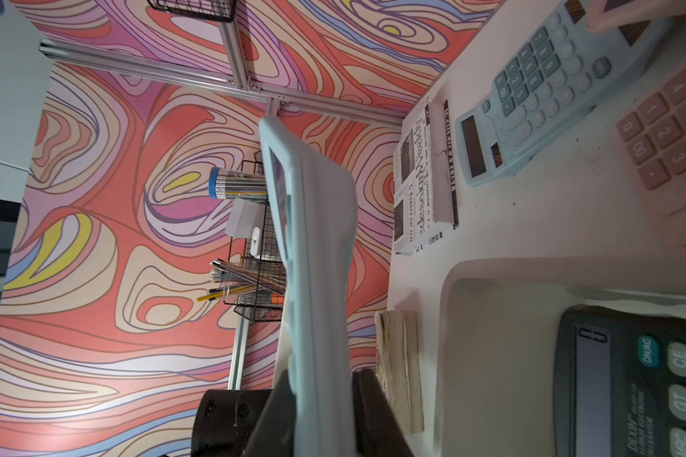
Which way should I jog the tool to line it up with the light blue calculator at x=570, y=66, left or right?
right

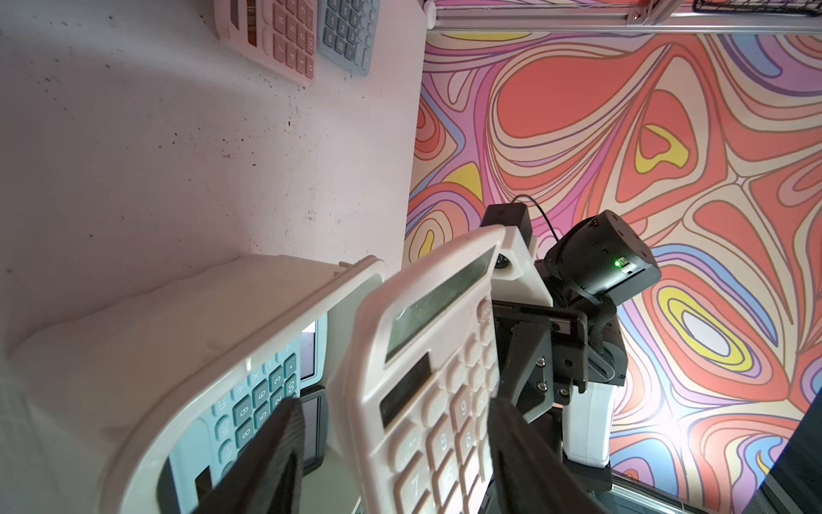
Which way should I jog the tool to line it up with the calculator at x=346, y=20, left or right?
left

